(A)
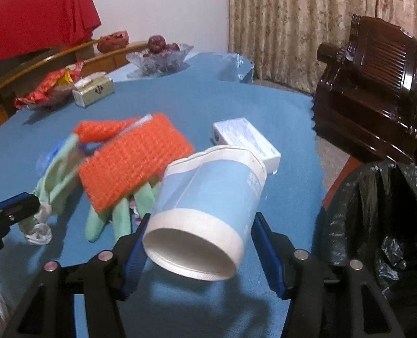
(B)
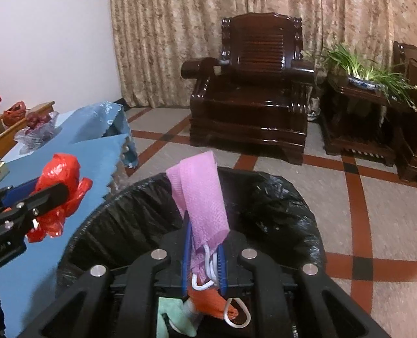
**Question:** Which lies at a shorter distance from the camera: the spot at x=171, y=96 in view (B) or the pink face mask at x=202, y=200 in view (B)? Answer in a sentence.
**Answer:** Comparing the spot at x=171, y=96 in view (B) and the pink face mask at x=202, y=200 in view (B), the smaller distance from the camera belongs to the pink face mask at x=202, y=200 in view (B).

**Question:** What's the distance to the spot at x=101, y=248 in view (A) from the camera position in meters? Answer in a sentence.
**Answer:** Measured from the camera, the spot at x=101, y=248 in view (A) is 0.18 meters away.

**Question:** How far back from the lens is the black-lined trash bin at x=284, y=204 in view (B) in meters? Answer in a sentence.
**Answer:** The distance between the camera and the black-lined trash bin at x=284, y=204 in view (B) comes out to 0.25 meters.

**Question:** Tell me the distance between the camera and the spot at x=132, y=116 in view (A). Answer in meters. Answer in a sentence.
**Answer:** The distance between the camera and the spot at x=132, y=116 in view (A) comes out to 0.41 meters.

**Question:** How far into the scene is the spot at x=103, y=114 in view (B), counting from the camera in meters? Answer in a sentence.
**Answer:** The z-distance from the camera to the spot at x=103, y=114 in view (B) is 0.98 meters.

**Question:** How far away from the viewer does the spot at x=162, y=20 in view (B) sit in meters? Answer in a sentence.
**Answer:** The photo places the spot at x=162, y=20 in view (B) at a depth of 1.74 meters.

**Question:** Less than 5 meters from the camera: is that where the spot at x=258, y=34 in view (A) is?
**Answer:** yes

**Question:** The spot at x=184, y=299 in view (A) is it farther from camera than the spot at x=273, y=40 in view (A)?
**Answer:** no

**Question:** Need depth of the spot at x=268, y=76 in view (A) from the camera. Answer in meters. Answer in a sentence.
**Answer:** Measured from the camera, the spot at x=268, y=76 in view (A) is 2.15 meters away.

